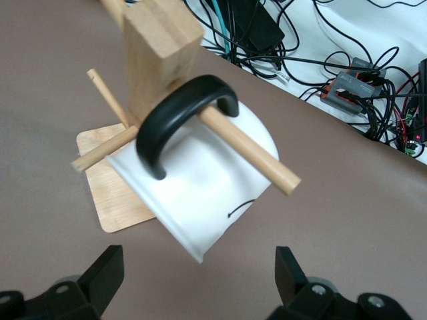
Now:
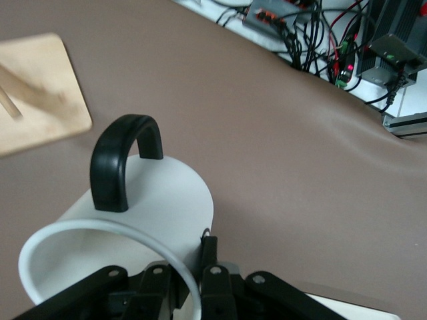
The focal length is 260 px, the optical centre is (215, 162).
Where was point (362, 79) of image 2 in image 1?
[425, 146]
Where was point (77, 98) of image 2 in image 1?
hidden
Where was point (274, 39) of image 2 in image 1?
[348, 112]
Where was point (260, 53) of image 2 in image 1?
[339, 125]
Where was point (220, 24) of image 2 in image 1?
[302, 99]
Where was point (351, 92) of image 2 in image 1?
[417, 158]
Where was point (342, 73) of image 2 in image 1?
[411, 142]
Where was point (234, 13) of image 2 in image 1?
[315, 90]
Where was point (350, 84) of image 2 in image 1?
[417, 151]
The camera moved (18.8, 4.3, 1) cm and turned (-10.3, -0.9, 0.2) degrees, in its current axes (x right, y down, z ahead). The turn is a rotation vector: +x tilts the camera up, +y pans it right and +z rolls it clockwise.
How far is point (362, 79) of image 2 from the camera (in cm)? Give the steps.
Same point in image 1: (425, 146)
Lens distortion: small
Corrected for the turn = (425, 146) rotated by (10.3, 0.9, -0.2) degrees = (438, 97)
Parallax in x = 438 - 362 = 76 px
Pixels from centre = 438 - 215 = 223 px
Depth = (focal length · move right - pixels from centre · move ahead) / parallax = (260 · 18.8 - 223 · 1) / 76 = (4888 - 223) / 76 = 4665 / 76 = 61.4 cm
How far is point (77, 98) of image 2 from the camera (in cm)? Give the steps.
Same point in image 1: hidden, so can't triangulate
Depth by eye ≈ 42.5 cm
